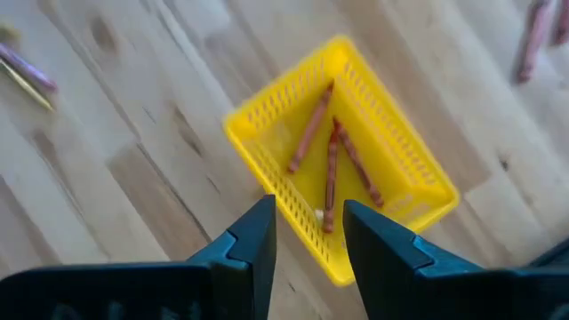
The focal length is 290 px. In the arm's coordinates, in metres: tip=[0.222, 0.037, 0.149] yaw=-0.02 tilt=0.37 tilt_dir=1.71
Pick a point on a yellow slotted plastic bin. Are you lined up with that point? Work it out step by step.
Yellow slotted plastic bin: pixel (265, 125)
Spot straight below the gripper: (311, 181)
Gap right in the picture ≈ -0.042 m
Gap up in the picture ≈ 0.051 m
Picture right, in the arm's axes = (cos(yaw), sin(yaw)) = (cos(-0.02), sin(-0.02)) = (1.000, -0.020)
Picture up, in the arm's axes = (-sin(yaw), cos(yaw)) = (0.020, 1.000)
Move = gap right × picture right + gap up × picture up = -0.042 × (1.000, -0.020) + 0.051 × (0.020, 1.000) = (-0.041, 0.052) m
Target = tip + move = (0.222, 0.037) + (-0.041, 0.052) = (0.181, 0.089) m
Length of the move = √((-0.041)² + 0.052²) = 0.066 m
Lined up (within 0.02 m)? 0.066 ≥ 0.02, so no
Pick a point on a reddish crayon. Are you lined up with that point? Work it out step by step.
Reddish crayon: pixel (315, 121)
Spot straight below the gripper: (311, 181)
Gap right in the picture ≈ 0.003 m
Gap up in the picture ≈ 0.055 m
Picture right, in the arm's axes = (cos(yaw), sin(yaw)) = (cos(-0.02), sin(-0.02)) = (1.000, -0.020)
Picture up, in the arm's axes = (-sin(yaw), cos(yaw)) = (0.020, 1.000)
Move = gap right × picture right + gap up × picture up = 0.003 × (1.000, -0.020) + 0.055 × (0.020, 1.000) = (0.004, 0.055) m
Target = tip + move = (0.222, 0.037) + (0.004, 0.055) = (0.226, 0.092) m
Length of the move = √(0.004² + 0.055²) = 0.055 m
Lined up (within 0.02 m)? 0.055 ≥ 0.02, so no
